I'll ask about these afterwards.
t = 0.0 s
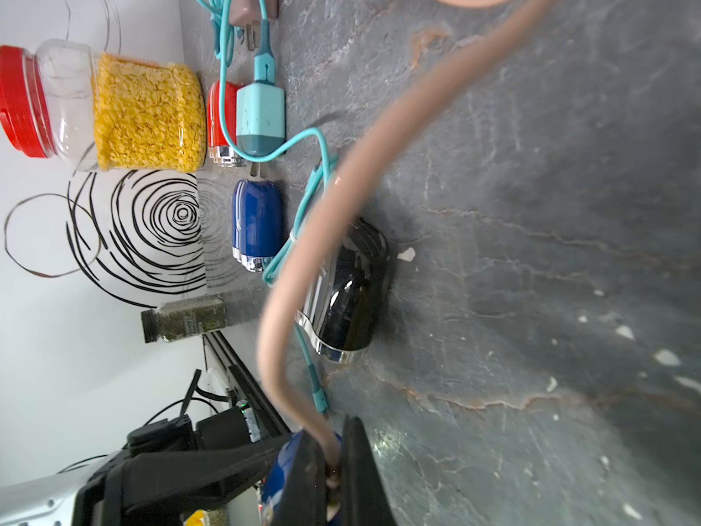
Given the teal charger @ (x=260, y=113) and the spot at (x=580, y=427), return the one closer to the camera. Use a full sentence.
Between the teal charger @ (x=260, y=113) and the spot at (x=580, y=427), the one more in the foreground is the spot at (x=580, y=427).

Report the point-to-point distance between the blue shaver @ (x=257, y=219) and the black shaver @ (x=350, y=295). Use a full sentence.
The blue shaver @ (x=257, y=219) and the black shaver @ (x=350, y=295) sit about 12.4 cm from each other.

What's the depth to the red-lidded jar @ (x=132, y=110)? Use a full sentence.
From the lens, the red-lidded jar @ (x=132, y=110) is about 34.9 cm away.

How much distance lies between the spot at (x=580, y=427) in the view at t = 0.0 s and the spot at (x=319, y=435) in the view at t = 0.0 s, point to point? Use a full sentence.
The spot at (x=580, y=427) in the view at t = 0.0 s and the spot at (x=319, y=435) in the view at t = 0.0 s sit about 8.3 cm from each other.

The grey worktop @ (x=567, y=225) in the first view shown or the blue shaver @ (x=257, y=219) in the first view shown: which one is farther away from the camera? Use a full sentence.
Between the blue shaver @ (x=257, y=219) in the first view shown and the grey worktop @ (x=567, y=225) in the first view shown, the one that lies farther from the camera is the blue shaver.

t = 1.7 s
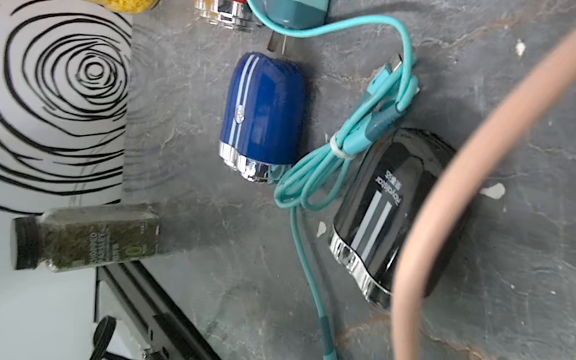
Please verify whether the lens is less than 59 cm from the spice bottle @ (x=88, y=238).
yes

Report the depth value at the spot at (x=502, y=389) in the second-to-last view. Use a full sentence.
By my estimate, the spot at (x=502, y=389) in the second-to-last view is 12.1 cm from the camera.

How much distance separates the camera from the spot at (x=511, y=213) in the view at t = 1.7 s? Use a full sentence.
The spot at (x=511, y=213) in the view at t = 1.7 s lies at roughly 15.5 cm from the camera.

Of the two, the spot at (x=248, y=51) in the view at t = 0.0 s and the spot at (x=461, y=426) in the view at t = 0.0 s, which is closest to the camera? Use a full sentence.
Of the two, the spot at (x=248, y=51) in the view at t = 0.0 s and the spot at (x=461, y=426) in the view at t = 0.0 s, the one nearest the camera is the spot at (x=461, y=426) in the view at t = 0.0 s.

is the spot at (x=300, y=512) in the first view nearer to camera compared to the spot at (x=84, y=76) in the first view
yes

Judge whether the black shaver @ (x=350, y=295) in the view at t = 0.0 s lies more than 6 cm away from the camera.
yes

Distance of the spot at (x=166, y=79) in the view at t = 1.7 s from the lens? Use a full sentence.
By my estimate, the spot at (x=166, y=79) in the view at t = 1.7 s is 45.1 cm from the camera.

